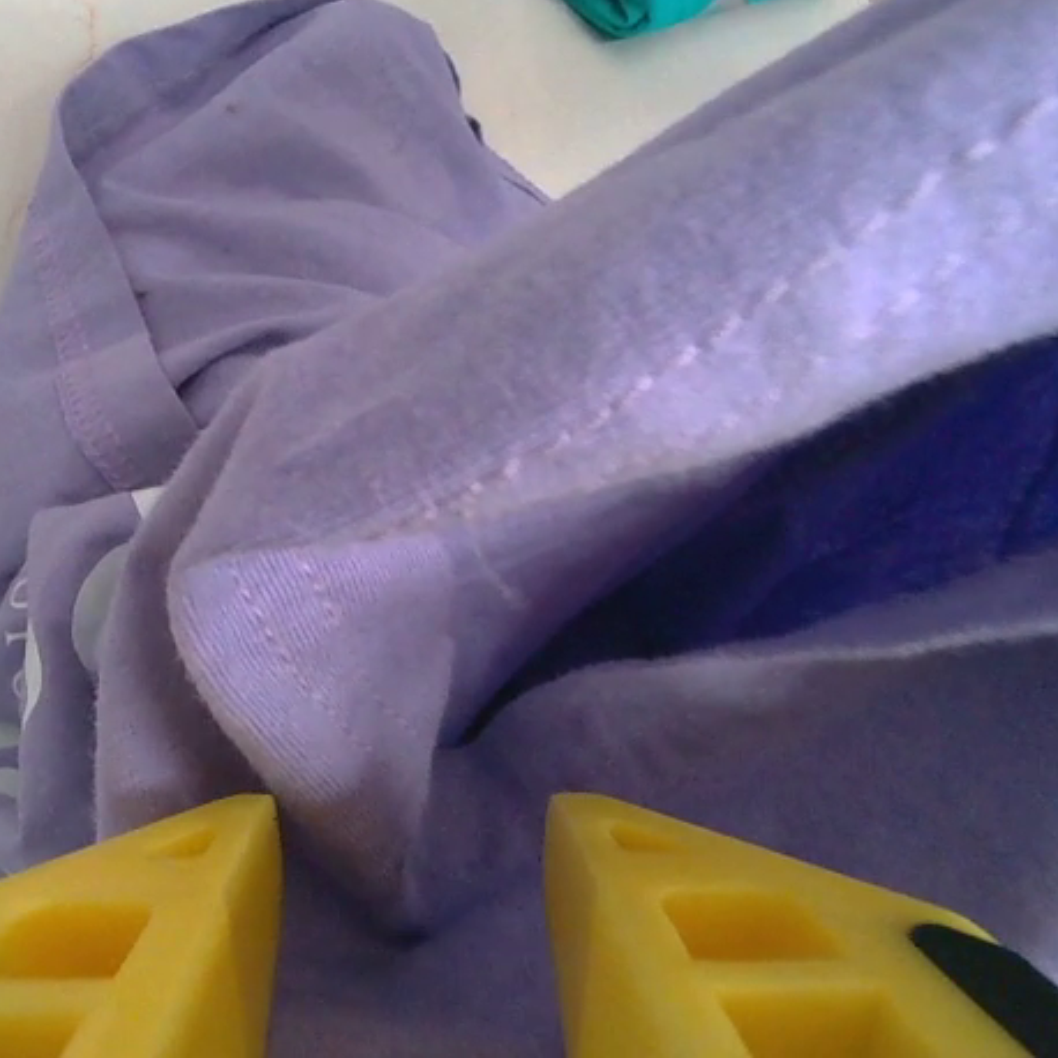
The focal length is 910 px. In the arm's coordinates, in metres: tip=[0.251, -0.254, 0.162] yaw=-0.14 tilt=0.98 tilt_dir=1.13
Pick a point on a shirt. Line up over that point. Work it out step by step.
Shirt: at (329, 643)
Spot straight below the gripper: (400, 844)
Offset right in the image: about -0.013 m
Offset up in the image: about 0.015 m
Image right, in the arm's axes = (cos(yaw), sin(yaw)) = (cos(-0.14), sin(-0.14)) = (0.990, -0.140)
Image up, in the arm's axes = (-sin(yaw), cos(yaw)) = (0.140, 0.990)
Move = offset right * image right + offset up * image up = -0.013 * (0.990, -0.140) + 0.015 * (0.140, 0.990) = (-0.011, 0.017) m
Target = tip + move = (0.251, -0.254) + (-0.011, 0.017) = (0.240, -0.237) m
Length of the move = sqrt((-0.011)^2 + 0.017^2) = 0.02025 m
Lined up to begin with (within 0.02 m)? 0.02025 >= 0.02, so no
